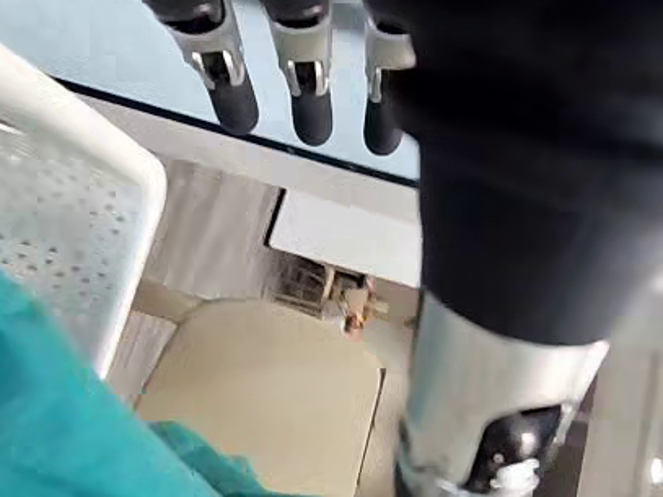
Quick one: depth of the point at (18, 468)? I'd say 10.1 centimeters.
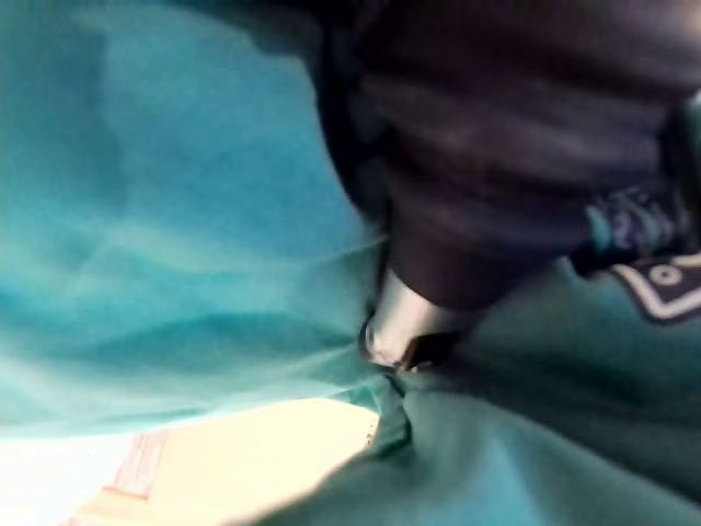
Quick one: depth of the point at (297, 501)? I'd say 8.4 centimeters.
